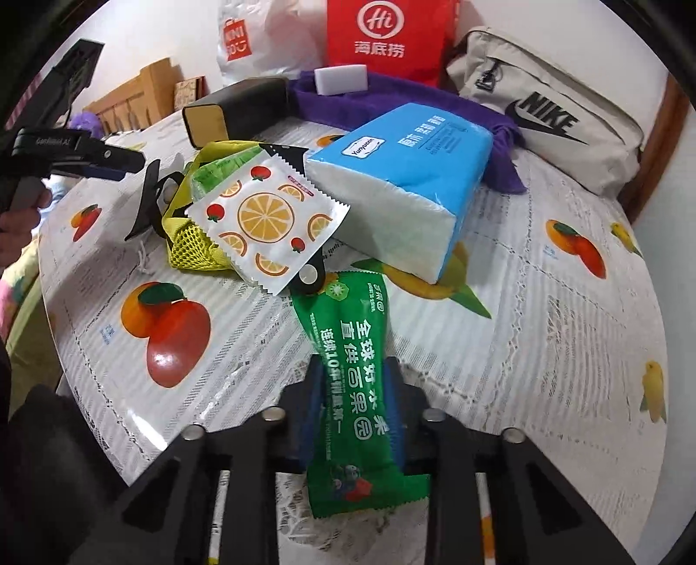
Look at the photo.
The green snack packet at pixel column 353, row 391 closer than 300 millimetres to the lens?
A. Yes B. No
-> A
The orange-slice sachet at pixel column 270, row 217 closer than 200 millimetres to the lens?
A. Yes B. No
-> A
The tablecloth at pixel column 566, row 348 closer than 200 millimetres to the lens?
A. No B. Yes
-> B
The spot at column 549, row 247 closer than 100 millimetres to the lens?
A. Yes B. No
-> B
The spot at column 337, row 475 closer than 67 millimetres to the lens?
A. No B. Yes
-> A
